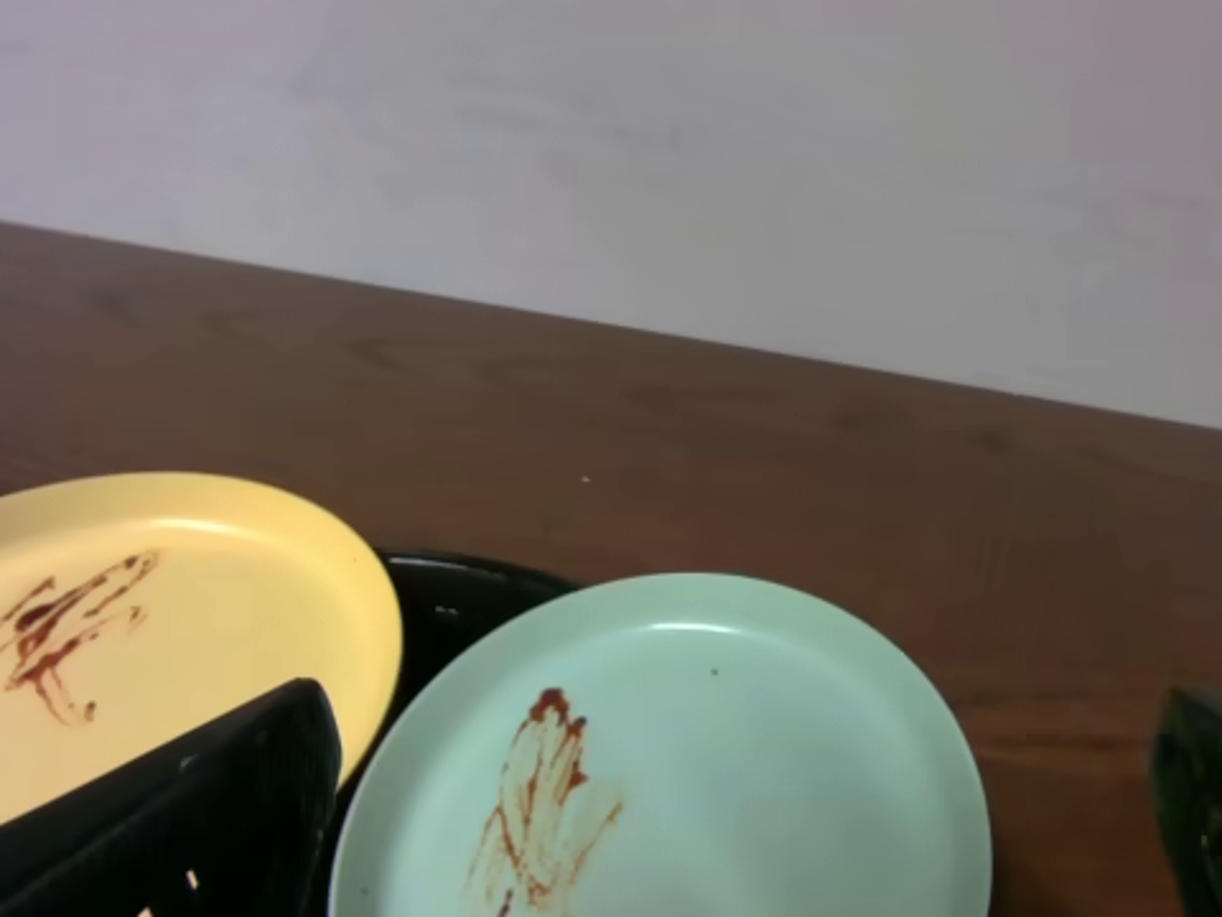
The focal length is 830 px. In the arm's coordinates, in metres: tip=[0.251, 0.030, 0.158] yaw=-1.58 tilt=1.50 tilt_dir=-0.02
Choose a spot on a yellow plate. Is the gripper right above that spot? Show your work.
Yellow plate: pixel (143, 594)
Going straight down, the gripper lands: below the image
Offset right in the image ~ -0.206 m
Offset up in the image ~ 0.167 m
Image right, in the arm's axes = (cos(yaw), sin(yaw)) = (cos(-1.58), sin(-1.58)) = (-0.009, -1.000)
Image up, in the arm's axes = (-sin(yaw), cos(yaw)) = (1.000, -0.009)
Move = offset right * image right + offset up * image up = -0.206 * (-0.009, -1.000) + 0.167 * (1.000, -0.009) = (0.169, 0.204) m
Target = tip + move = (0.251, 0.030) + (0.169, 0.204) = (0.420, 0.234) m
Distance to move = sqrt(0.169**2 + 0.204**2) = 0.265 m
Lined up (within 0.02 m)? 0.265 >= 0.02, so no
